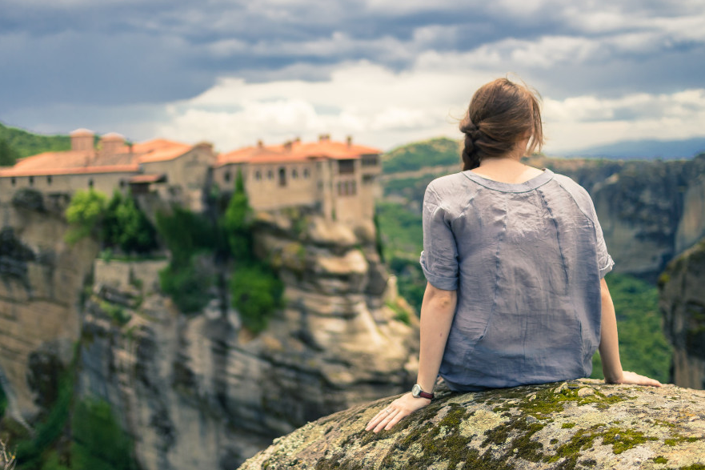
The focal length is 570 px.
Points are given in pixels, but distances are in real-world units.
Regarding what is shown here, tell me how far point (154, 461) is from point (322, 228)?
18154 millimetres

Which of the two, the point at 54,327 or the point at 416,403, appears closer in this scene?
the point at 416,403

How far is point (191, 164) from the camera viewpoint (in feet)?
115

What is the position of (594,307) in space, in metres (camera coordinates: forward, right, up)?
(3.90, 1.63, -0.48)

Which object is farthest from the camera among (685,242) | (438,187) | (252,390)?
(685,242)

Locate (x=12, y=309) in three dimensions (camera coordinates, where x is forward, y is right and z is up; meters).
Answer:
(40.13, -24.27, -5.29)

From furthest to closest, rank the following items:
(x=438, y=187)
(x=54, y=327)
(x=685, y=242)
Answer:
(x=685, y=242) → (x=54, y=327) → (x=438, y=187)

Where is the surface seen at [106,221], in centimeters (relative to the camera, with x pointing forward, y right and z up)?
(3652, -1605, 90)

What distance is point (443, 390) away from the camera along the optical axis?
4.18 m

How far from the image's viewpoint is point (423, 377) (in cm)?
391

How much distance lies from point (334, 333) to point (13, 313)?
80.2 ft

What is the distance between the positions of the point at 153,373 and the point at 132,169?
13.0m

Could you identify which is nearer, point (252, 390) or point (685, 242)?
point (252, 390)

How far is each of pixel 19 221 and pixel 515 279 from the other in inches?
1659

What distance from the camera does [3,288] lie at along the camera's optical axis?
131 feet

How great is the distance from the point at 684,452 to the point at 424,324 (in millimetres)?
1594

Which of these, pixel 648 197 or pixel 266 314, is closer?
pixel 266 314

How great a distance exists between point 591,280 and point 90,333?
3858cm

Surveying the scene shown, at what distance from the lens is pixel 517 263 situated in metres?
3.69

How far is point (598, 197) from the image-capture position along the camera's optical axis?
66.8 meters

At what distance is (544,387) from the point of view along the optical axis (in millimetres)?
3707

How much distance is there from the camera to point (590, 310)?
3911 mm

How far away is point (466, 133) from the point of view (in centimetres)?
404
